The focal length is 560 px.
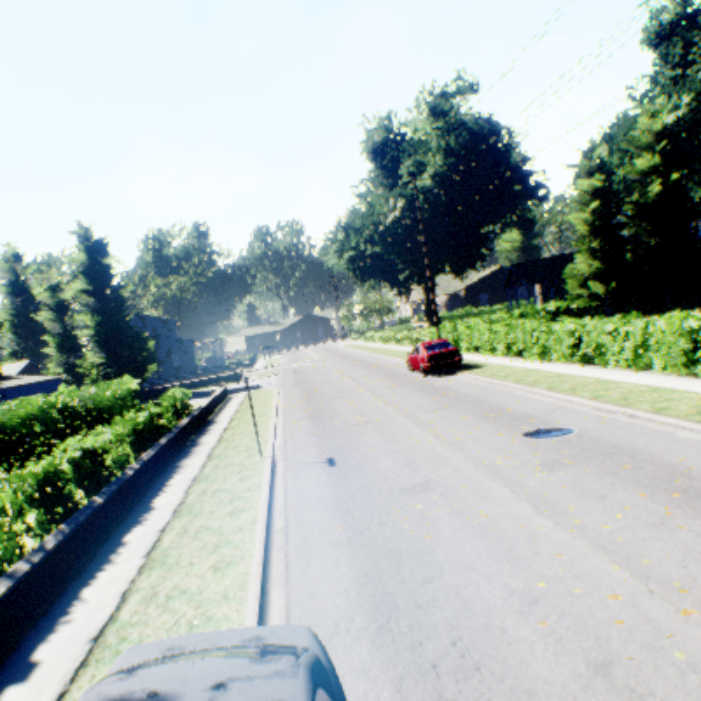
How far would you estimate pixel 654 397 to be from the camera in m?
15.5

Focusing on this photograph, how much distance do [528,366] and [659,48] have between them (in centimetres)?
4504

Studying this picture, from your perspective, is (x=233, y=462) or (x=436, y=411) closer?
(x=233, y=462)

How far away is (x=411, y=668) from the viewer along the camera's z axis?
213 inches

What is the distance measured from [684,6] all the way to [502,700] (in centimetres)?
6759

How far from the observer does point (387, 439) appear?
1598cm

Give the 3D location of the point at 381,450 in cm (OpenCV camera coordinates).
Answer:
(77, 269, 1481)

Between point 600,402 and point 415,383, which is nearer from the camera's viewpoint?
point 600,402

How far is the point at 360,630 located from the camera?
245 inches

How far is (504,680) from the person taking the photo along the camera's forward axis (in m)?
5.10

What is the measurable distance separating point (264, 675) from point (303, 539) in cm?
646

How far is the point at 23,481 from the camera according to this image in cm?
950

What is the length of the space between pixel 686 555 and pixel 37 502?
1014 cm

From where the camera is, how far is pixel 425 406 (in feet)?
67.0

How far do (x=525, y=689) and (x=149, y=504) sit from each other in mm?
9921

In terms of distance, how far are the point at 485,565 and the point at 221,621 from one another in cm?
352

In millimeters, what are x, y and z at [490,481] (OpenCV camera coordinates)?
(2598, 2553, 10920)

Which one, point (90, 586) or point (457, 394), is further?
point (457, 394)

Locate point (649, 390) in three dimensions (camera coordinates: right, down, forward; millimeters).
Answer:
(7954, 1227, 16481)

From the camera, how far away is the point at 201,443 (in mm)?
19899

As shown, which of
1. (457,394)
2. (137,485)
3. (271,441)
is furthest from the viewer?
(457,394)

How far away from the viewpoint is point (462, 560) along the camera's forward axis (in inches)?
303

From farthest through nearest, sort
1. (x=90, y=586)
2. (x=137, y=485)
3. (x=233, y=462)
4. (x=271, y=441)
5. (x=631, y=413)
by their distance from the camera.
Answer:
1. (x=271, y=441)
2. (x=233, y=462)
3. (x=631, y=413)
4. (x=137, y=485)
5. (x=90, y=586)
